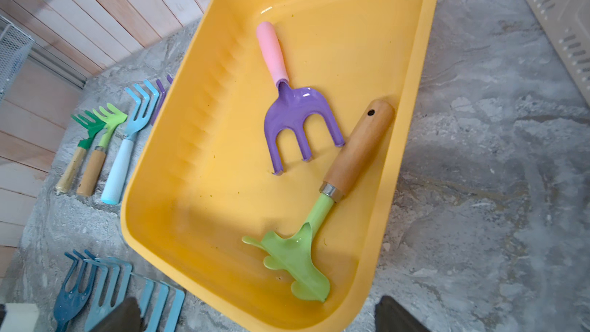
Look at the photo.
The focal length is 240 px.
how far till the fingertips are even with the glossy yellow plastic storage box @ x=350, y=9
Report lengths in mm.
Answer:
266 millimeters.
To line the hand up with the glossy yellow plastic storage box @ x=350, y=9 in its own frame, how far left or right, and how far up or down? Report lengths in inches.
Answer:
4.0 inches right; 4.6 inches up.
